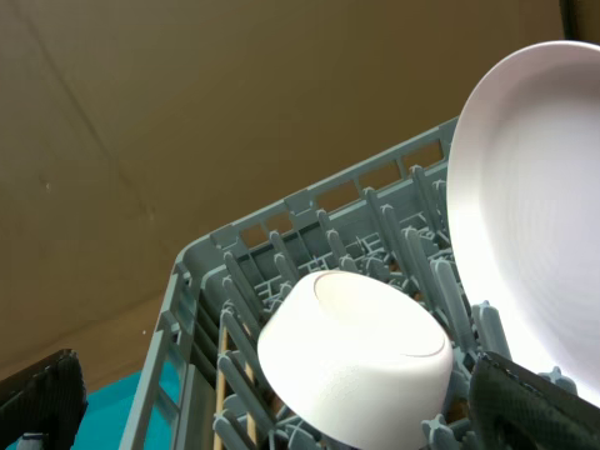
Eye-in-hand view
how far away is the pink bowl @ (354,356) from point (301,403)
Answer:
about 3.6 centimeters
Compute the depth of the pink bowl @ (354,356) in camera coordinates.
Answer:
about 20.5 centimeters
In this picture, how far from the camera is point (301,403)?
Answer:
about 20.7 centimeters
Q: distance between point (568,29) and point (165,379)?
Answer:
about 73.0 centimeters
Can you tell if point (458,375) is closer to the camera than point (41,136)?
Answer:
yes
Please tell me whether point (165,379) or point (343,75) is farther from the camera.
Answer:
point (343,75)
